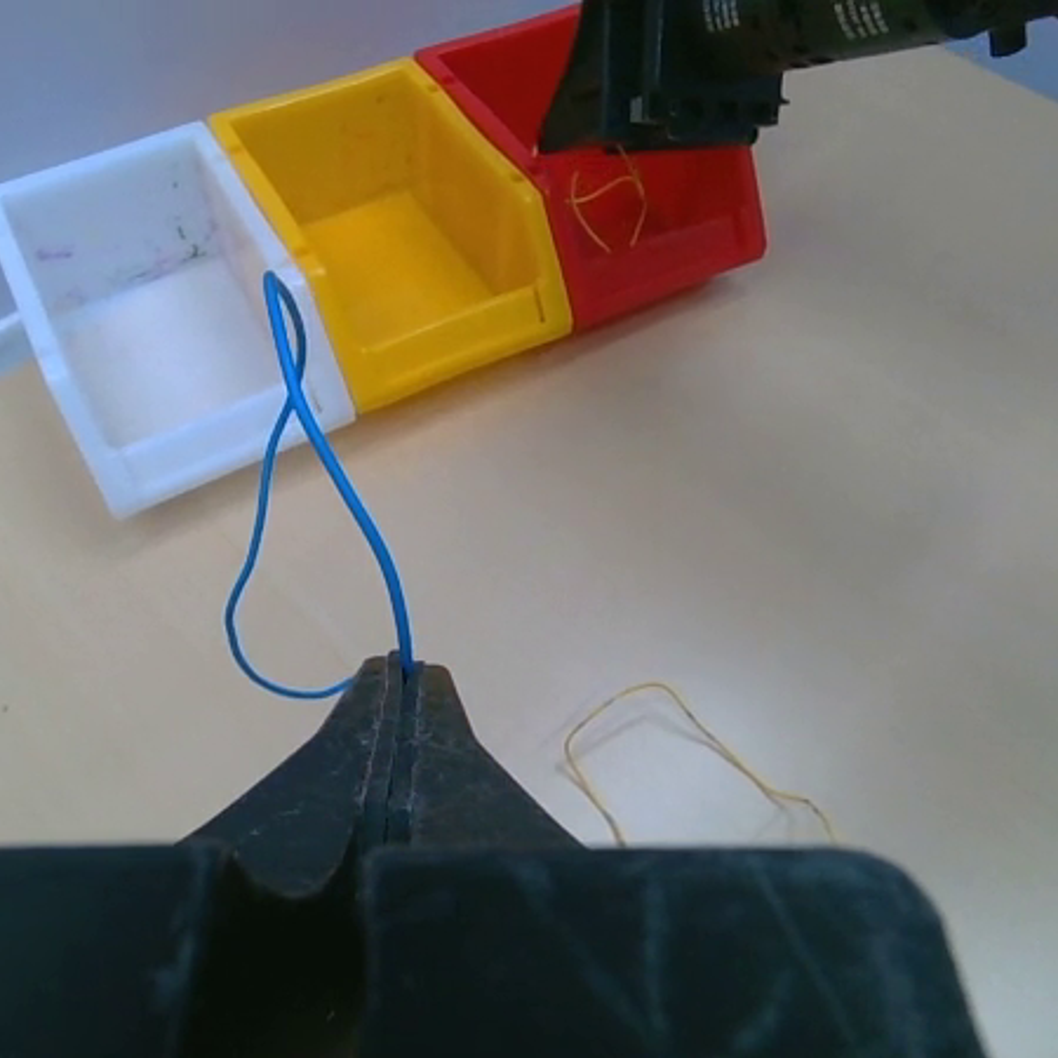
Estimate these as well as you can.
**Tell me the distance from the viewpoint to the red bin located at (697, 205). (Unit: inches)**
roughly 19.3 in

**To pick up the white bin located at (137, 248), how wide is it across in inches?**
roughly 4.7 in

